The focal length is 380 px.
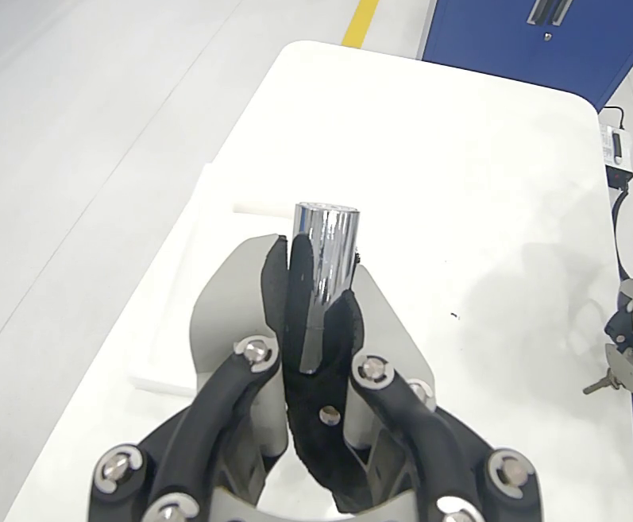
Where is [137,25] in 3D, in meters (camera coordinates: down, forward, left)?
(-1.208, 1.927, 0.915)

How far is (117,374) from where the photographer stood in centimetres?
40.8

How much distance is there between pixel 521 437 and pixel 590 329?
172 millimetres

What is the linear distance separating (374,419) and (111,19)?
8.295ft

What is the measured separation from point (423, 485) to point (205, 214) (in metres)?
0.47

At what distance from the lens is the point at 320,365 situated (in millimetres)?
118

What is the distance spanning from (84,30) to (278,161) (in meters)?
2.00

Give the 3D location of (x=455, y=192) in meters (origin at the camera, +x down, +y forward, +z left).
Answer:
(-0.102, 0.571, -0.208)

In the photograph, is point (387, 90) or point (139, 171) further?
point (139, 171)

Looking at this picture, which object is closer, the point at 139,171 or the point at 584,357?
the point at 584,357

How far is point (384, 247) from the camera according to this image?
516 mm

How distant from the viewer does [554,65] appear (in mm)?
1169

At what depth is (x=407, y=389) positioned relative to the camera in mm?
85

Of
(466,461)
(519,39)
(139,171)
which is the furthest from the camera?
(139,171)

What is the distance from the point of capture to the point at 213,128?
153.3 centimetres

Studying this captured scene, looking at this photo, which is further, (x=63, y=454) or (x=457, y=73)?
(x=457, y=73)

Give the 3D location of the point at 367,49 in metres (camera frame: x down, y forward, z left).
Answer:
(-1.016, 1.836, -0.244)

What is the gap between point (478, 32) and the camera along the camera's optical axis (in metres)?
1.15

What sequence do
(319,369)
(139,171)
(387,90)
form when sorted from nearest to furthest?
(319,369) < (387,90) < (139,171)

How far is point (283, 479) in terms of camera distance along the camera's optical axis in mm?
366

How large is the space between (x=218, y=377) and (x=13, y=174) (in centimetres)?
175.7

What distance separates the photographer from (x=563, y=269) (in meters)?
0.50

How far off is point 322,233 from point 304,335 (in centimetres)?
3.2
